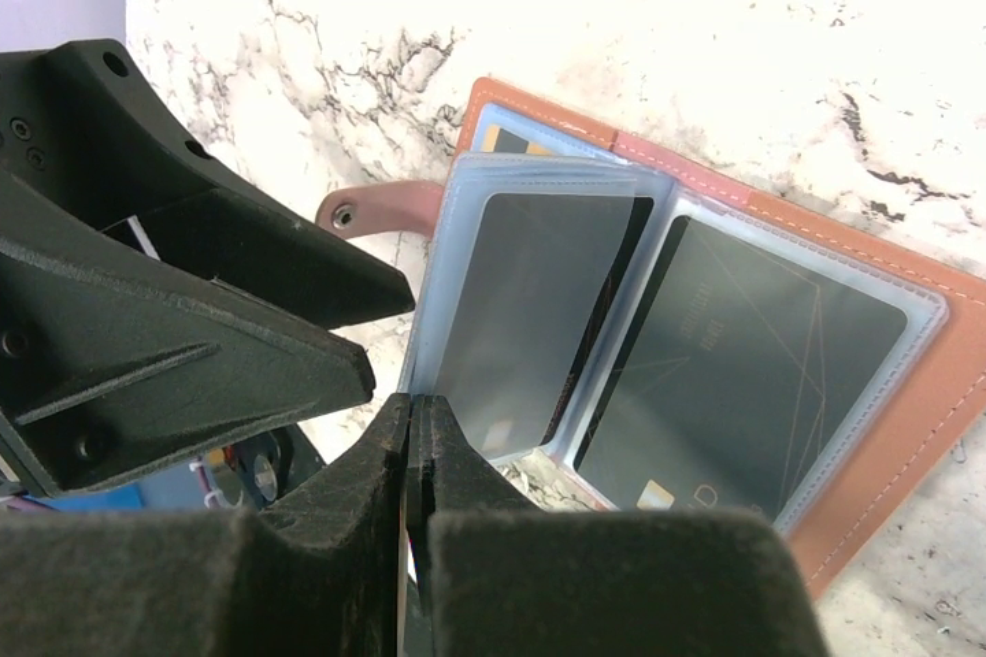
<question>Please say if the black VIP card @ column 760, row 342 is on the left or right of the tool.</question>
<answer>Right</answer>
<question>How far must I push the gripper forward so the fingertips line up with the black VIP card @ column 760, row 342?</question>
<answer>0.007 m</answer>
